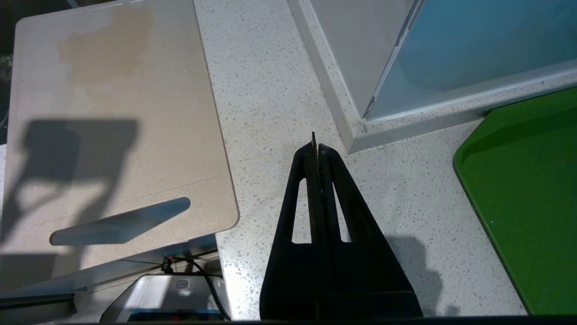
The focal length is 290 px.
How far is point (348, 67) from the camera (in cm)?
30.4
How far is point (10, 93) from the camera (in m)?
0.349
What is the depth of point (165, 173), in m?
0.317
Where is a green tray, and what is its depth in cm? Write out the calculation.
Pixel: (515, 157)
Edges: (515, 103), (515, 285)
Apparent size = 285 - 103 = 182 px
True size ~ 20.6 cm
Depth = focal length * true size / apparent size = 290 * 20.6 / 182 = 32.8 cm
